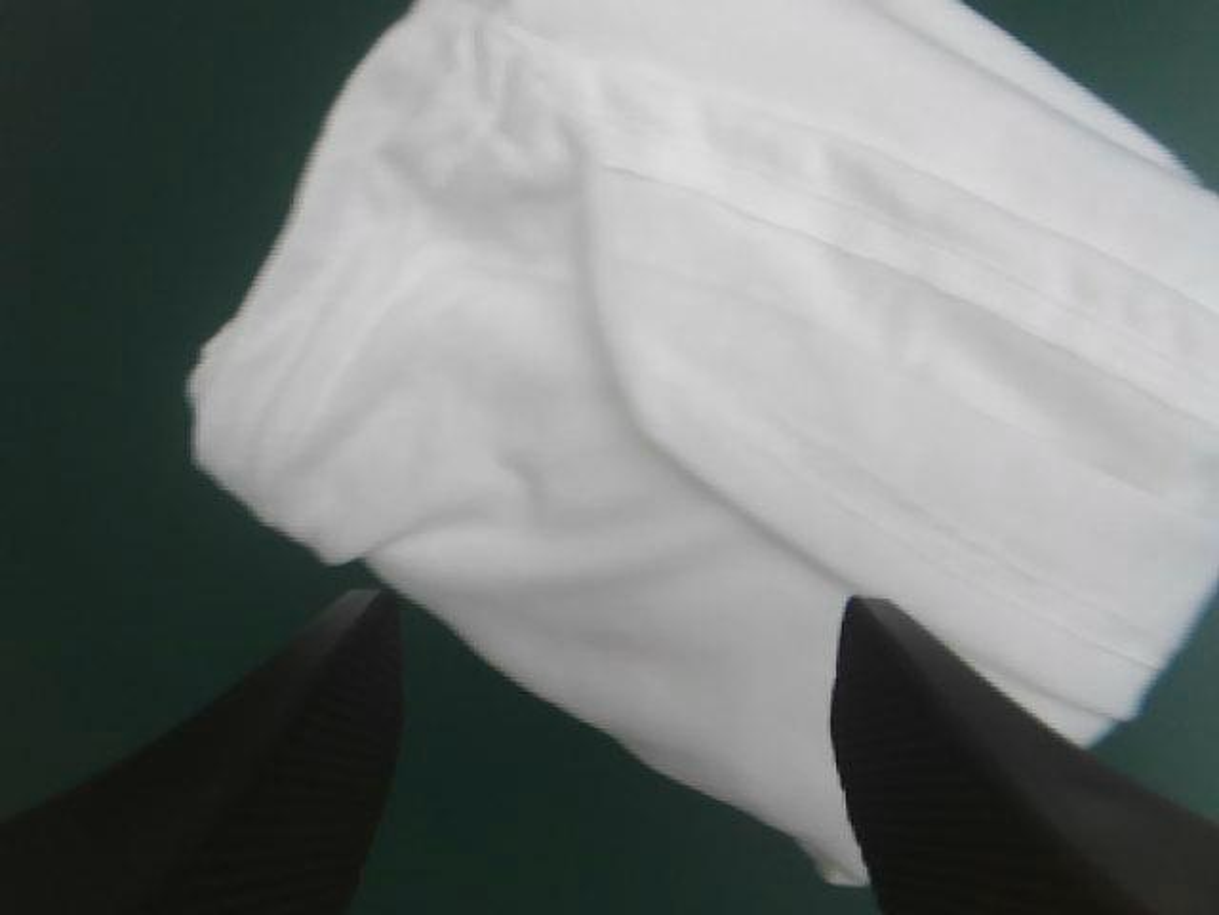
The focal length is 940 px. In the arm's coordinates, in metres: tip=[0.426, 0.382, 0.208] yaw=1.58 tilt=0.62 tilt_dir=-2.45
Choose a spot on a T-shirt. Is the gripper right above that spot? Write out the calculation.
T-shirt: at (724, 363)
Where the gripper would land: (801, 597)
Gap right in the picture ≈ -0.019 m
Gap up in the picture ≈ 0.057 m
Picture right, in the arm's axes = (cos(yaw), sin(yaw)) = (cos(1.58), sin(1.58)) = (-0.009, 1.000)
Picture up, in the arm's axes = (-sin(yaw), cos(yaw)) = (-1.000, -0.009)
Move = gap right × picture right + gap up × picture up = -0.019 × (-0.009, 1.000) + 0.057 × (-1.000, -0.009) = (-0.057, -0.020) m
New position = tip + move = (0.426, 0.382) + (-0.057, -0.020) = (0.369, 0.362) m
Distance to move = √((-0.057)² + (-0.020)²) = 0.060 m
Lined up (within 0.02 m)? 0.060 ≥ 0.02, so no
